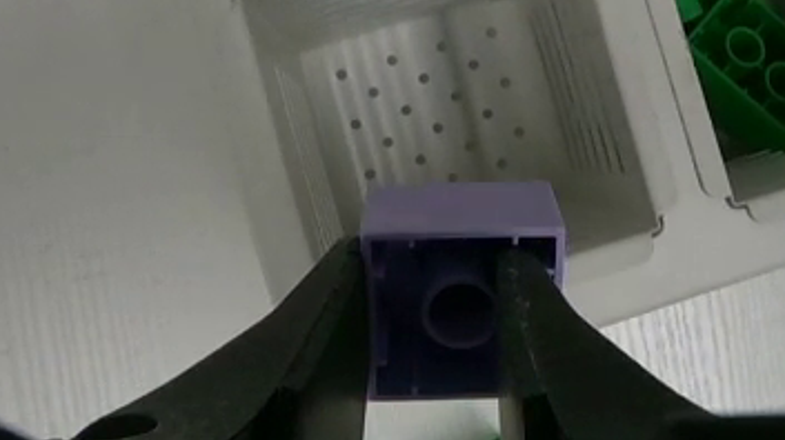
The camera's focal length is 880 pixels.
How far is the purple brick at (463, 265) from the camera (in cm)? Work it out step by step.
Real size ≈ 3.4 cm
Edges: (459, 185), (471, 394)
Size in pixels = √((471 - 459)² + (394 - 185)²) = 209 px
Depth = focal length × real size / size in pixels = 880 × 3.4 / 209 = 14.3 cm
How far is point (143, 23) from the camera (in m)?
0.313
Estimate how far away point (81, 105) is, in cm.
31.0
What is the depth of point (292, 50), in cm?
26.0
